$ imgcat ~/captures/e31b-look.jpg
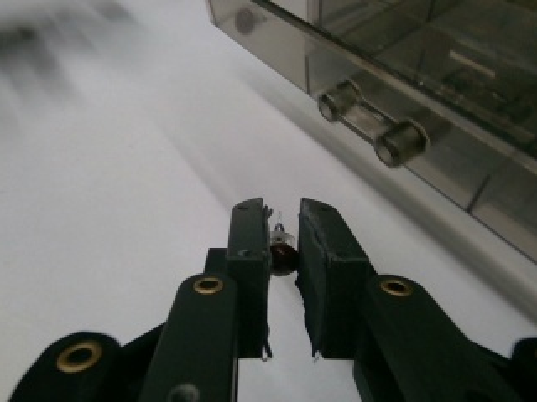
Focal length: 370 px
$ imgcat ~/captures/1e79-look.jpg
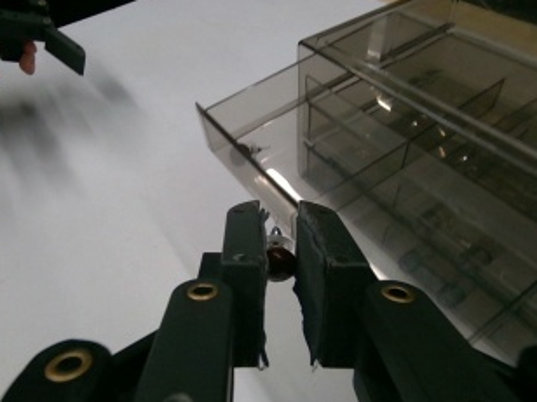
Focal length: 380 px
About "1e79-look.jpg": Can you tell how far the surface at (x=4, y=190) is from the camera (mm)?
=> 300
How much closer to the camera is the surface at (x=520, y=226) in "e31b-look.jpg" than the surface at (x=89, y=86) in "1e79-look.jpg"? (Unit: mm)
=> 297
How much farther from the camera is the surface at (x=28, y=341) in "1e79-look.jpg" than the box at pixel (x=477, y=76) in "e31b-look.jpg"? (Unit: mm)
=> 62
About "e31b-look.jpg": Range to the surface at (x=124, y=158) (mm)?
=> 234
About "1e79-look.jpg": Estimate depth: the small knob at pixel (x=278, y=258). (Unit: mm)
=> 94
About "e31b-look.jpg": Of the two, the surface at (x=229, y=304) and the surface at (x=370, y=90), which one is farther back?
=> surface at (x=370, y=90)
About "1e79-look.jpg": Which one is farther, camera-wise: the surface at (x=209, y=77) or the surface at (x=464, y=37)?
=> surface at (x=209, y=77)
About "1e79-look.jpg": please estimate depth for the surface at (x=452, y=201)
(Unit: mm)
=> 171
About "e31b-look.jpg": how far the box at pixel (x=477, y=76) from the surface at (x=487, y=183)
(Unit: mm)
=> 80
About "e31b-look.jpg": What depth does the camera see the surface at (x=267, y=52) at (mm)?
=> 152
